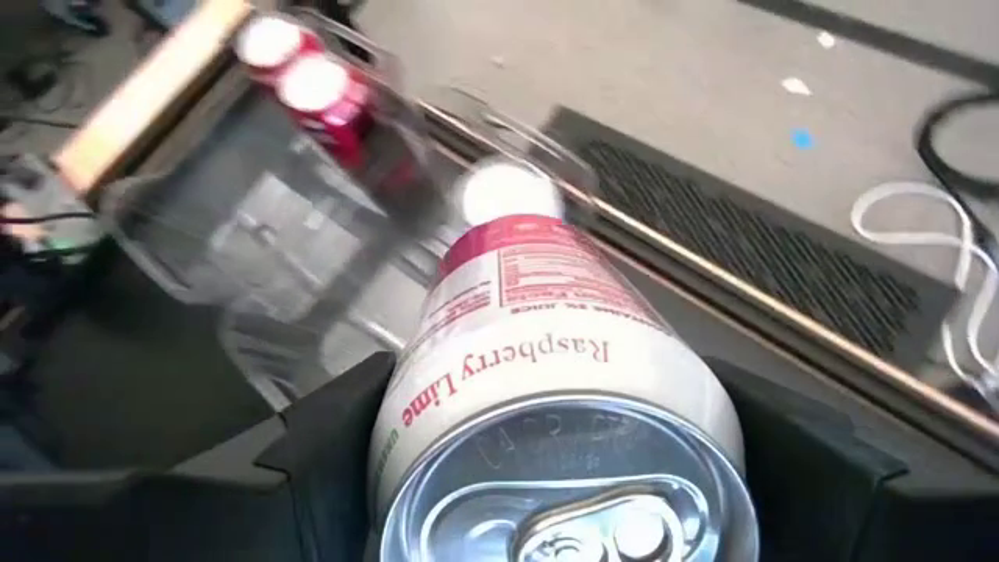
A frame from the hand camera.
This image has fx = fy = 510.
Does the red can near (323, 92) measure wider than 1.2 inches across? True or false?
true
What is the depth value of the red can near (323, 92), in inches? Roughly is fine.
15
